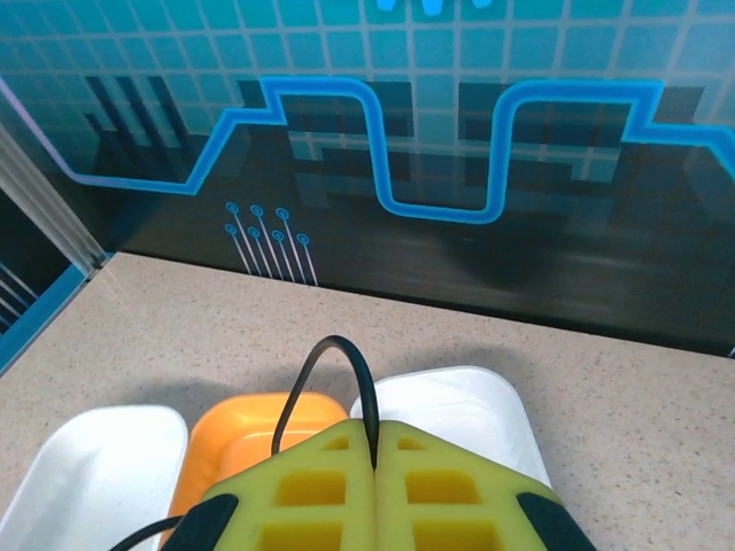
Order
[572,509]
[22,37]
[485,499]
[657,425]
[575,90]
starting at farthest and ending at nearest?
[22,37] → [657,425] → [572,509] → [575,90] → [485,499]

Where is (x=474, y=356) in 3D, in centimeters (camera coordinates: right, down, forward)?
(12.3, 8.9, 52.5)

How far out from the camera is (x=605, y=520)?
1.306 ft

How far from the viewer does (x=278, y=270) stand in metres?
0.642

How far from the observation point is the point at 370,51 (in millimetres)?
371

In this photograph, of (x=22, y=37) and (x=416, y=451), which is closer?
(x=416, y=451)

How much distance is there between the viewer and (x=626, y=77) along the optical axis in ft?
1.068

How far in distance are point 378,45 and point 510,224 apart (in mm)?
212

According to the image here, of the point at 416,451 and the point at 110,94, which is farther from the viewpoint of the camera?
the point at 110,94

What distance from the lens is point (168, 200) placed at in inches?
23.85

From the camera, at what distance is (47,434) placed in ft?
1.753

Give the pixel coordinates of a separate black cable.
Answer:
[334,340]

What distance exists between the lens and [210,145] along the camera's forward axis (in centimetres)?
50.7

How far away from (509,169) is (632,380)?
0.269 meters

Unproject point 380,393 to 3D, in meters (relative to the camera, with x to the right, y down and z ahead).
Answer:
(0.011, 0.113, 0.449)

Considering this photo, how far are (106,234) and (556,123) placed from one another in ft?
2.260

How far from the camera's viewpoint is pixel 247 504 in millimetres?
61
